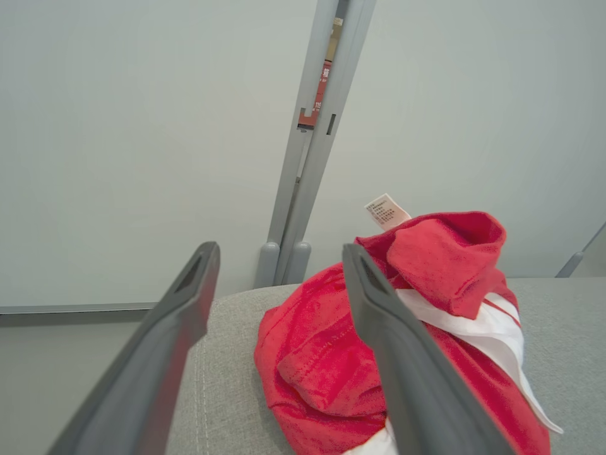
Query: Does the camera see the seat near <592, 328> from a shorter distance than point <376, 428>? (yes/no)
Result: No
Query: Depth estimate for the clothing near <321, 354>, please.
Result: Around 20.4 cm
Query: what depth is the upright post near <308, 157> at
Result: Around 55.8 cm
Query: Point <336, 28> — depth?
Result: Around 46.4 cm
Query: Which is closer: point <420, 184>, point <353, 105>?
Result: Point <353, 105>
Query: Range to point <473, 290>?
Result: Around 19.1 cm
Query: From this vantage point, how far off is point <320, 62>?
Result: Around 47.8 cm
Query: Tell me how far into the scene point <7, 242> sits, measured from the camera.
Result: Around 45.4 cm
